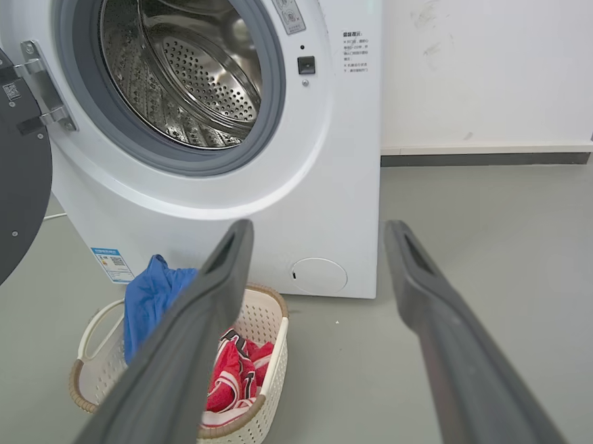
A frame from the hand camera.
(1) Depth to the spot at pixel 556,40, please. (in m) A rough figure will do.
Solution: ~0.82 meters
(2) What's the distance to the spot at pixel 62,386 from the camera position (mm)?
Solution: ~647 millimeters
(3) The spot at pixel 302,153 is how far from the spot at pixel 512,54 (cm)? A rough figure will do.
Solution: ~77 centimeters
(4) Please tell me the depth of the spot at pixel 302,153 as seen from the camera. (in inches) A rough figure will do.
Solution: ~20 inches
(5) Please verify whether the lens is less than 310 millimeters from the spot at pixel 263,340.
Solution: No
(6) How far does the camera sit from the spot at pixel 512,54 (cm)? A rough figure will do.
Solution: ~86 centimeters
